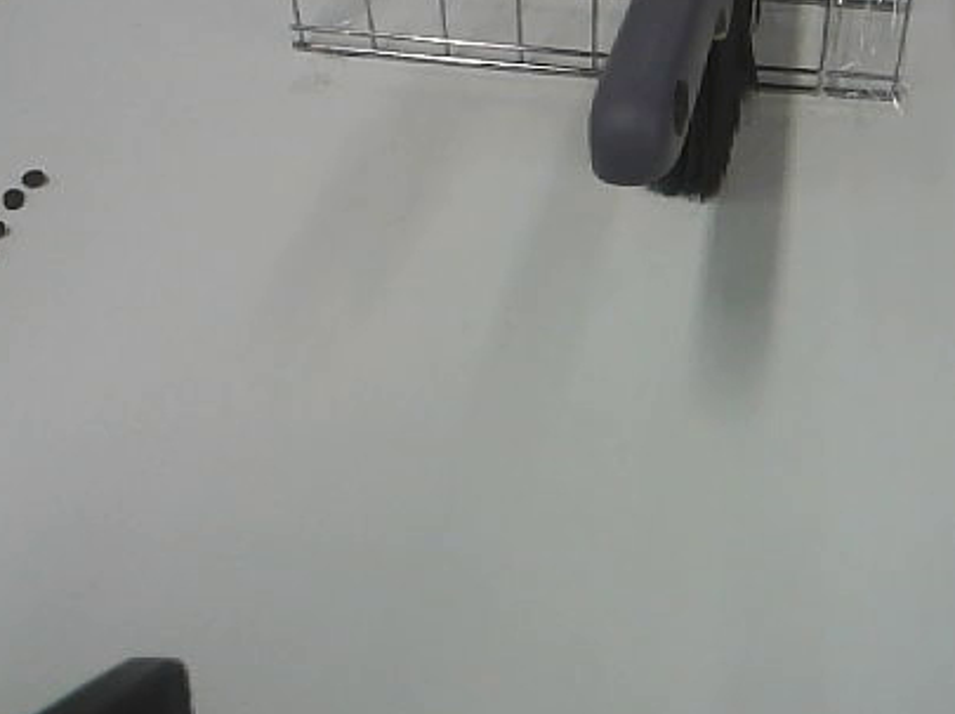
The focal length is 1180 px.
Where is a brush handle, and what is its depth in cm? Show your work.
Position in the image: (680, 5)
Endpoints: (623, 25), (706, 57)
Apparent size = √((706 − 623)² + (57 − 25)²) = 89 px
Physical size ≈ 2.8 cm
Depth = focal length × physical size ÷ apparent size = 1180 × 2.8 ÷ 89 = 37.1 cm
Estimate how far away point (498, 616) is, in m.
0.382
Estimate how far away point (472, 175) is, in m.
0.524
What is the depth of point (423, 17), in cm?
60.4
